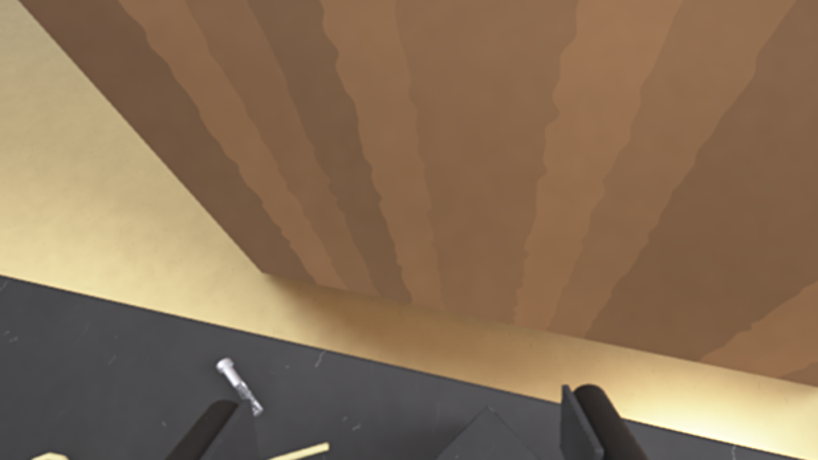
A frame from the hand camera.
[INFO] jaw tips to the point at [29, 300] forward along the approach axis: 14.6 centimetres.
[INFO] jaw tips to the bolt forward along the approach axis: 9.5 centimetres.
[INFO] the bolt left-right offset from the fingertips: 9.7 centimetres to the left.
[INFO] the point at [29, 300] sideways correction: 24.3 centimetres to the left.
